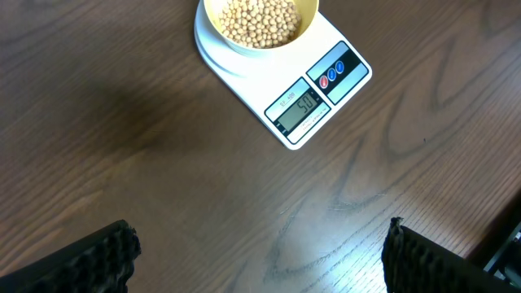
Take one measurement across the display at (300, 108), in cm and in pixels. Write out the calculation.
Actual size ≈ 5.3 cm
Opposite edges: (282, 125), (313, 97)
Size in the image = √((313 - 282)² + (125 - 97)²) = 42 px
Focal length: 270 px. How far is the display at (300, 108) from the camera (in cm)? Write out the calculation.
Distance from the camera = focal length · actual size / size in the image = 270 · 5.3 / 42 = 34.1 cm
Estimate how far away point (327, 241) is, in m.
0.33
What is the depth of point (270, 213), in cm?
32.6
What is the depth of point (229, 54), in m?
0.31
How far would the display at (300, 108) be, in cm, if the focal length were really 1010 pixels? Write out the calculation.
Distance from the camera = focal length · actual size / size in the image = 1010 · 5.3 / 42 = 127.5 cm
